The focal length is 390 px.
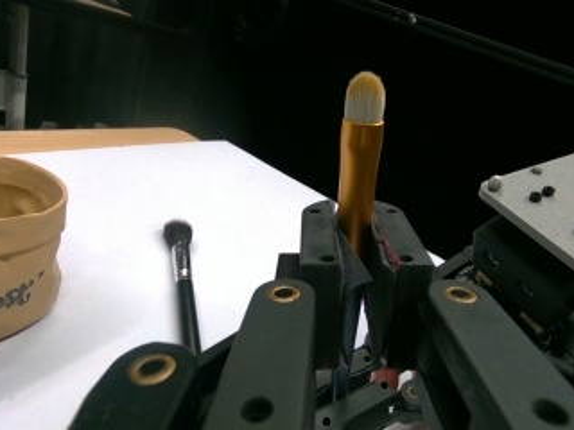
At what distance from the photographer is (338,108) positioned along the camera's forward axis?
4.101ft

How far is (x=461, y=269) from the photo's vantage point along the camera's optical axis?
191 mm

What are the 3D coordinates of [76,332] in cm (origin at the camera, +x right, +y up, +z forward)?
(-12.1, -6.8, 23.1)

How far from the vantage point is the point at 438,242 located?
1119mm

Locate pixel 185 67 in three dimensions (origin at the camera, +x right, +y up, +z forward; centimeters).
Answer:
(-36.3, 53.2, 142.2)

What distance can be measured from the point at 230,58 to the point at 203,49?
0.12 meters

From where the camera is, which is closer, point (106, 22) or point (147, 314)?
point (147, 314)

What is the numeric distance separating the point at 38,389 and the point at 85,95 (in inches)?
90.96

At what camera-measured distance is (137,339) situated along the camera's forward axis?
241 mm

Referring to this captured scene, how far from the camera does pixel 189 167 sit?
496 mm

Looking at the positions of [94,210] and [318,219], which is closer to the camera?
[318,219]

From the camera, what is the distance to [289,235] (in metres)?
0.43

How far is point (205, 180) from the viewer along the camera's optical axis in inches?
18.90

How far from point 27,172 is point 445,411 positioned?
240 millimetres

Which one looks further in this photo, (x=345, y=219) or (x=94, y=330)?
(x=94, y=330)

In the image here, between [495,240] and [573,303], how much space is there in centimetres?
3.9

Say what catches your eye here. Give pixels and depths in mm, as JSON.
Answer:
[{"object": "small brush", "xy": [357, 151], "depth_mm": 91}]

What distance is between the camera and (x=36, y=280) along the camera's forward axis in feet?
0.68
